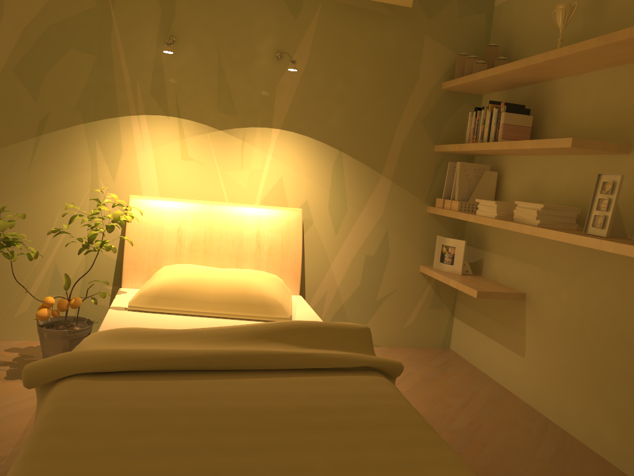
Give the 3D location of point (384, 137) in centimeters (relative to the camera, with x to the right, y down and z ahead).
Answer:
(43, -64, 352)

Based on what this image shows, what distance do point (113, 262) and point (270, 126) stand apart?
1232 millimetres

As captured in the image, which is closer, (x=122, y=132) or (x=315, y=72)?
(x=122, y=132)

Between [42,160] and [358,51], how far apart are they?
1959mm

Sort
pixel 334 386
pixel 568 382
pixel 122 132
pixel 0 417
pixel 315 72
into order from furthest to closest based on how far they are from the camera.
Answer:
pixel 315 72 > pixel 122 132 > pixel 568 382 > pixel 0 417 > pixel 334 386

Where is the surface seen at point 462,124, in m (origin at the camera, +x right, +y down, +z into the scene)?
(0.96, -0.75, 3.63)

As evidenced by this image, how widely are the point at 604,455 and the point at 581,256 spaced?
0.90 metres

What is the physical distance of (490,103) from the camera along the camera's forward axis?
10.2ft

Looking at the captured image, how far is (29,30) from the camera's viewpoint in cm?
297

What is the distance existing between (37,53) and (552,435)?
3299 mm

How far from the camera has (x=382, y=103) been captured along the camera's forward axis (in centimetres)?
348

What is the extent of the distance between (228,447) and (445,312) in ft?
8.72

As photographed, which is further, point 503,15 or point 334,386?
point 503,15

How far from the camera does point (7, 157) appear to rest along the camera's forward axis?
3027 mm

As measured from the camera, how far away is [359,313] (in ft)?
11.9

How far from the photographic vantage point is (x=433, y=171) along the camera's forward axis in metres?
3.62

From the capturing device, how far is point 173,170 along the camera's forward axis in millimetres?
3241

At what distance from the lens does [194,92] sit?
3.21 meters

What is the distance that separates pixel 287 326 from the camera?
2226 mm

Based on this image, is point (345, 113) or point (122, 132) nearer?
point (122, 132)

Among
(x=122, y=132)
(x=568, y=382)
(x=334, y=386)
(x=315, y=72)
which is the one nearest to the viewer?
(x=334, y=386)

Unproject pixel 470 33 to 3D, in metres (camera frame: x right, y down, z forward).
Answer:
(1.00, -1.32, 3.55)

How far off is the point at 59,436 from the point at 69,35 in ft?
7.95
